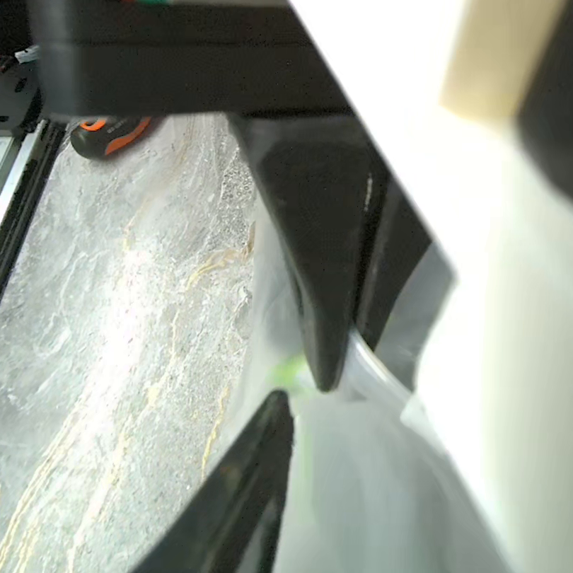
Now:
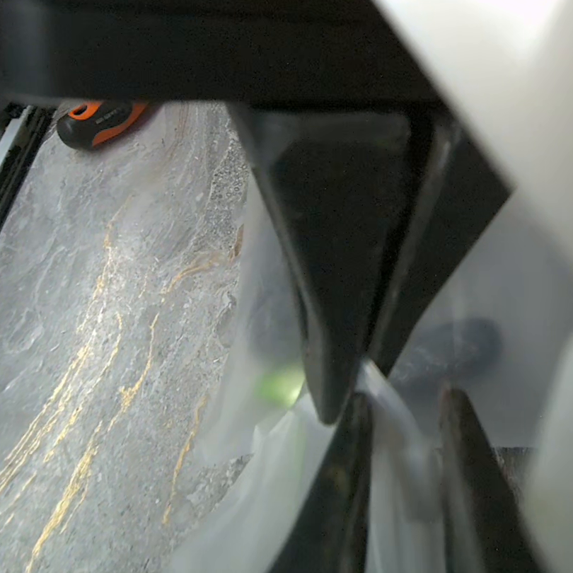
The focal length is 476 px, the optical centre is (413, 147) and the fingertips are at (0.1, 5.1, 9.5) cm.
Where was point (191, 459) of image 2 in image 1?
[218, 446]
